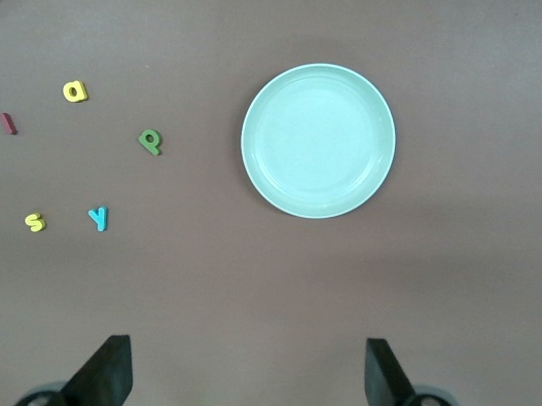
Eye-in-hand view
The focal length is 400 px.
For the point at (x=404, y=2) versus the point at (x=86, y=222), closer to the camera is the point at (x=404, y=2).
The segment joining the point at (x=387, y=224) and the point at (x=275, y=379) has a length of 30.3 cm.
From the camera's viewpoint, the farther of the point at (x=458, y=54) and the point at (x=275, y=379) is the point at (x=275, y=379).
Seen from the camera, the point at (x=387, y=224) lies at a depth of 56.2 cm.
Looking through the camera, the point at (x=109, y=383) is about 13.1 cm away.
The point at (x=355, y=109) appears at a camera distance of 51.5 cm.
